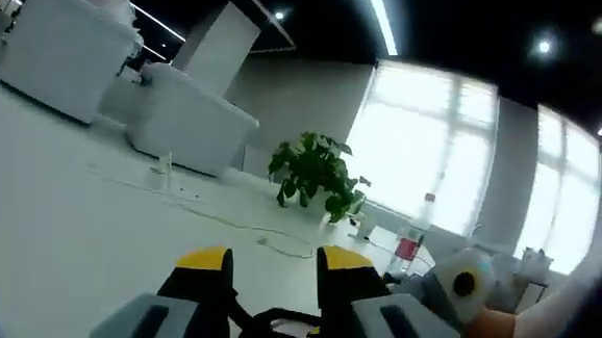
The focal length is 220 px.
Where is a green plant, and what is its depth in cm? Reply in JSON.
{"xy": [314, 164], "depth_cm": 79.5}
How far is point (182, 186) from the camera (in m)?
0.457
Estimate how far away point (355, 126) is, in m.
2.627
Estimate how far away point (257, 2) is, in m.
2.607
